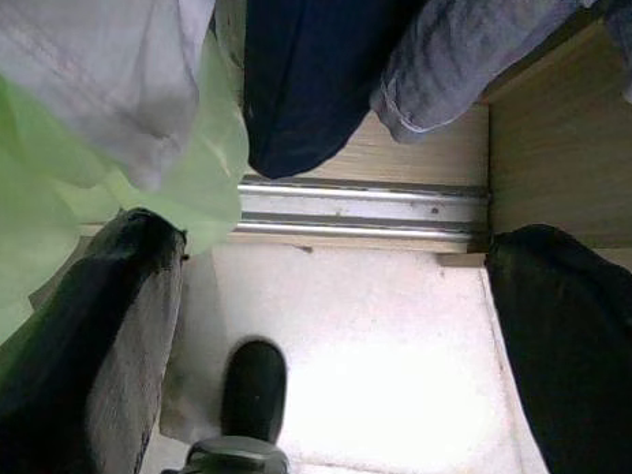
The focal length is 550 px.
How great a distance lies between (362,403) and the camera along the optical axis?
674 mm

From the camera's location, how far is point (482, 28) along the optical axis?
196mm

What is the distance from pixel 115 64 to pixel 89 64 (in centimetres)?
1.6

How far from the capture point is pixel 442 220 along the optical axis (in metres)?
0.591

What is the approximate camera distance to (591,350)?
72mm

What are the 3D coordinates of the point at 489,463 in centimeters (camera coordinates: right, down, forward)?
(20.5, 26.9, 67.6)

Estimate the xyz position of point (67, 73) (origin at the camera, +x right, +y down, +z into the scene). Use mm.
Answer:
(-83, -55, 180)

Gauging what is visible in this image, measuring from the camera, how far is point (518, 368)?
0.096 meters

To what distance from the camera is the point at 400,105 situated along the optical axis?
262mm

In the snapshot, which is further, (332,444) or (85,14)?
(332,444)

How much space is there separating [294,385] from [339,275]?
14.2 centimetres

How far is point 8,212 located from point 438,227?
441mm

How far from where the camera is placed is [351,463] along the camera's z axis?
2.185 ft

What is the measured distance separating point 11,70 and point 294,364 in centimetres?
54.9

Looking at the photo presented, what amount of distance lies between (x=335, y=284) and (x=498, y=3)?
0.506 m

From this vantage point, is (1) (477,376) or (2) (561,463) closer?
(2) (561,463)

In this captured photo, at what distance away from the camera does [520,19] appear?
18.8 centimetres

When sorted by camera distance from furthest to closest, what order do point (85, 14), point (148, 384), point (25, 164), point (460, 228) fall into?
point (460, 228) > point (25, 164) > point (85, 14) > point (148, 384)

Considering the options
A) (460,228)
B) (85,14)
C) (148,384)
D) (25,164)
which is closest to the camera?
(148,384)

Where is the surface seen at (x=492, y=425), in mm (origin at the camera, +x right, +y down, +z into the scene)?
(209, 224, 677)

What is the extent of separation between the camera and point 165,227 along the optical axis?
0.299 ft

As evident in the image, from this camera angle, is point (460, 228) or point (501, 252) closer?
point (501, 252)
